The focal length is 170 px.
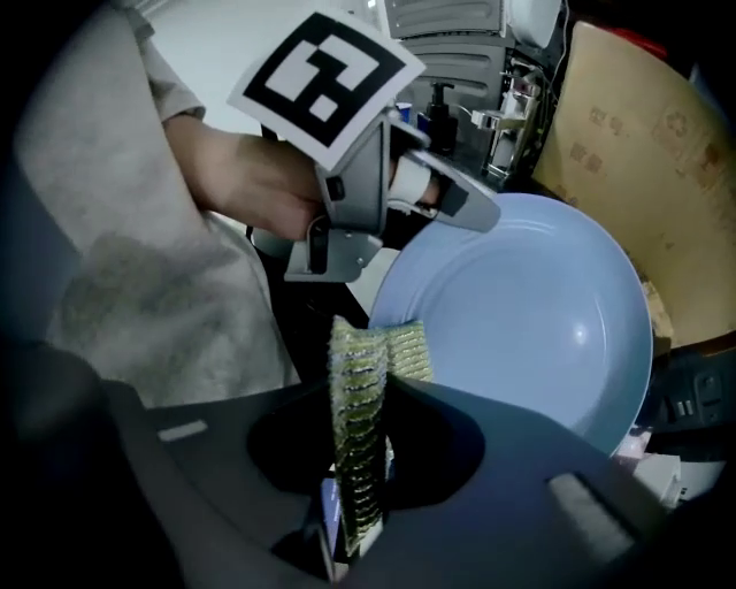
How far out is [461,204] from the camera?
11.4 centimetres

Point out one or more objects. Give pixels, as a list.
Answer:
- yellow-green scrubber (359,426)
- plate (541,310)

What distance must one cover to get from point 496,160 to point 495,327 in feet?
1.034

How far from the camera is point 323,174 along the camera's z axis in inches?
3.15

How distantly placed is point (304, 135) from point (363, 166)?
35 mm

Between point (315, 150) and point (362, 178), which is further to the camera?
point (362, 178)

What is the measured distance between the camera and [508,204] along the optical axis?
0.127 meters

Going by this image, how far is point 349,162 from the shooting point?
0.080 metres

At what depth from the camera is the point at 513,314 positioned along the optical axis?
0.455ft

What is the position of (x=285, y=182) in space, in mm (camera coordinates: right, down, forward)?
(-56, -70, 97)

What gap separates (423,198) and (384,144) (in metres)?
0.050

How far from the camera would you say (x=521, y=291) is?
137 mm

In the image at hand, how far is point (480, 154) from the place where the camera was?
28.1cm

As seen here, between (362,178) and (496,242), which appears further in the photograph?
(496,242)

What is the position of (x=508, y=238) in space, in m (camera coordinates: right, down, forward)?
(0.134, -0.049, 0.140)

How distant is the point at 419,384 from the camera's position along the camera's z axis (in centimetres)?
6.5

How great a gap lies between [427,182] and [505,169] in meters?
0.286

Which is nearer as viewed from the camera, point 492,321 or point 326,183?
point 326,183
